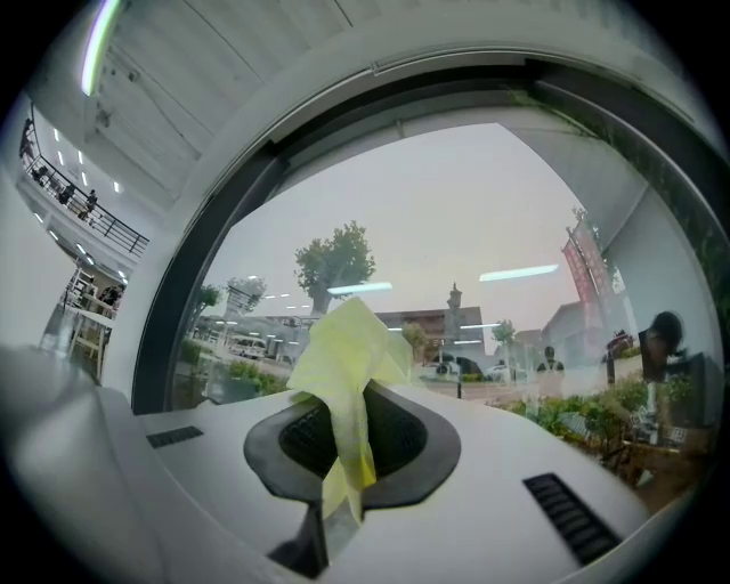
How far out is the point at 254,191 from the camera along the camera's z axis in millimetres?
784

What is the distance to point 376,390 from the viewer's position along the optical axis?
0.10 m

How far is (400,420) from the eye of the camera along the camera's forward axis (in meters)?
0.09

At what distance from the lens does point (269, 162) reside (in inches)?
34.04

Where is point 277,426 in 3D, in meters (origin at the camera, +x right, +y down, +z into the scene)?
(-0.048, 0.076, 0.077)

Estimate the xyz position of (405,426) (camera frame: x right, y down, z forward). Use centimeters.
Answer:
(2.5, 7.9, 8.4)

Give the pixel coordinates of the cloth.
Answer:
(343, 366)

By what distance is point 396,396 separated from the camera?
0.300ft

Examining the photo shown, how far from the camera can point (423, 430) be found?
77 mm

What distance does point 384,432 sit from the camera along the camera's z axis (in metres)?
0.09

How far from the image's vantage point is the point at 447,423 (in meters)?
0.07
